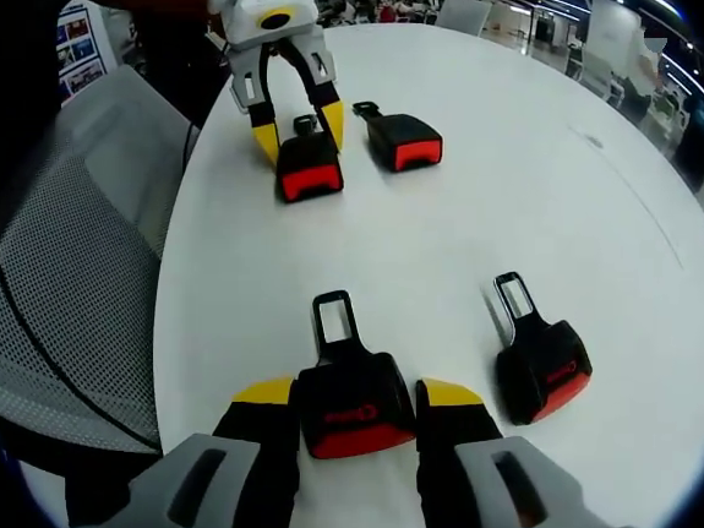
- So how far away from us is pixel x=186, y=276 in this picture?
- 6.9 in
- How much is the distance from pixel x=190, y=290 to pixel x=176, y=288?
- 0.6 in
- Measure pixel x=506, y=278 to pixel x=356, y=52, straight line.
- 28.9 in
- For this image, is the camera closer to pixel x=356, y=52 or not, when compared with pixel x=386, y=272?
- no
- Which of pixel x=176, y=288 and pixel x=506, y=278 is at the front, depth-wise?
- pixel x=506, y=278
